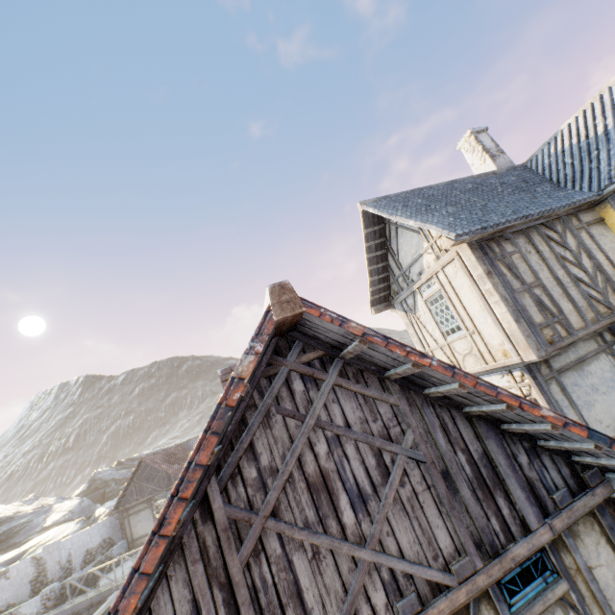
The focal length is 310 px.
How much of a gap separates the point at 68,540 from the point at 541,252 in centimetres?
2897

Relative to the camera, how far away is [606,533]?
11.0 ft

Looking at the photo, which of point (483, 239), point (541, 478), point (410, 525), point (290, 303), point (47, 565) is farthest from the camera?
point (47, 565)

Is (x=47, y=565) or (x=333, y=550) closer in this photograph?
(x=333, y=550)

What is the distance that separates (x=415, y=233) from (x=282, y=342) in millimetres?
7235

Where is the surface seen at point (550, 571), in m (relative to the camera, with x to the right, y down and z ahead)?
(2.47, 2.68, 3.13)

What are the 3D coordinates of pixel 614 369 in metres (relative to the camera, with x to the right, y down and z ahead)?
(7.52, 1.52, 7.54)

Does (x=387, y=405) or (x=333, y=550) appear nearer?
(x=333, y=550)

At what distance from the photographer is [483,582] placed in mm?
2719

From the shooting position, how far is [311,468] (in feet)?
9.34

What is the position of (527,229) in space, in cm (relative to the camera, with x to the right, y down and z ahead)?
(562, -201, 788)

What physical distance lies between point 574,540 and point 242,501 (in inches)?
140

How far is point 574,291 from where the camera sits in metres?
7.41

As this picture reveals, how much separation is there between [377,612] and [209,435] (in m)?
2.09

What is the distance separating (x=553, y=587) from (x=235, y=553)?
317 centimetres

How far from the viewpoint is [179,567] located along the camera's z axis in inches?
95.7

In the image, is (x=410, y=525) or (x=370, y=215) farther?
(x=370, y=215)

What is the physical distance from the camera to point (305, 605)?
2.48 meters

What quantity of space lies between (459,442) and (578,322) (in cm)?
620

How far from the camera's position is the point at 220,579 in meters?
2.45

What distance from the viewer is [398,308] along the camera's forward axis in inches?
431

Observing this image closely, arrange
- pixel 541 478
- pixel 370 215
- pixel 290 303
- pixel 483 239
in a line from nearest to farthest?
pixel 290 303 < pixel 541 478 < pixel 483 239 < pixel 370 215

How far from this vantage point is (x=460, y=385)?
272 cm
